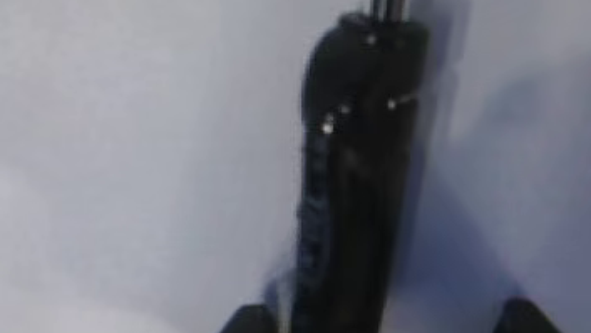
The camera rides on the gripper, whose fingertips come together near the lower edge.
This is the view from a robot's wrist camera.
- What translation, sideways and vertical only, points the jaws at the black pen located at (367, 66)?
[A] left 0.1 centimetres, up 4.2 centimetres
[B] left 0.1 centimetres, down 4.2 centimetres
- [A]
